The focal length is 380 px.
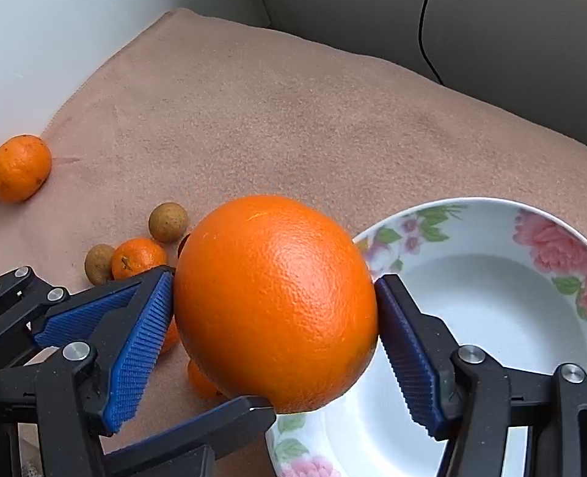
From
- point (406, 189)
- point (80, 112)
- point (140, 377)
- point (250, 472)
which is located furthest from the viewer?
point (80, 112)

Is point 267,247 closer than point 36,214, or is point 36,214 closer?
point 267,247

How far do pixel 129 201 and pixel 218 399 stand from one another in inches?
6.36

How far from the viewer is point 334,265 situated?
102 millimetres

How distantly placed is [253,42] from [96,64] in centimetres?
18.8

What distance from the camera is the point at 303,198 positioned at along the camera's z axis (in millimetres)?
233

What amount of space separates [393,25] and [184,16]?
0.791 feet

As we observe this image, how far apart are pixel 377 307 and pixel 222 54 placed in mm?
291

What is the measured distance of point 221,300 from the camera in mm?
98

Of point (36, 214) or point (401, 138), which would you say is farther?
point (36, 214)

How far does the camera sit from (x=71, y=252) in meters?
0.26

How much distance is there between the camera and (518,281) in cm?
16.5

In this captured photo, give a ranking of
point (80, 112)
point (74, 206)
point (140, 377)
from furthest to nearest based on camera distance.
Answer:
1. point (80, 112)
2. point (74, 206)
3. point (140, 377)

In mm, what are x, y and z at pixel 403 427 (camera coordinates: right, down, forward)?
(54, 94, 163)

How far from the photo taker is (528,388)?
7.2cm

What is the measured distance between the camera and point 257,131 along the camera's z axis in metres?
0.26

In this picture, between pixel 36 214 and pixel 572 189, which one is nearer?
pixel 572 189

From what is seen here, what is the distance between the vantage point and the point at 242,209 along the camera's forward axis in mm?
112

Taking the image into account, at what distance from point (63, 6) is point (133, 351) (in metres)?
0.37

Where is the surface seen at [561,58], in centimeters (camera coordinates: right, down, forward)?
(25.7, -15.4, 25.5)

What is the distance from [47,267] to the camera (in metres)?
0.26

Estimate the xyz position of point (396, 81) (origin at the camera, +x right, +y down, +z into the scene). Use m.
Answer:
(0.077, -0.111, 0.248)

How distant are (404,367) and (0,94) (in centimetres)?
40.3
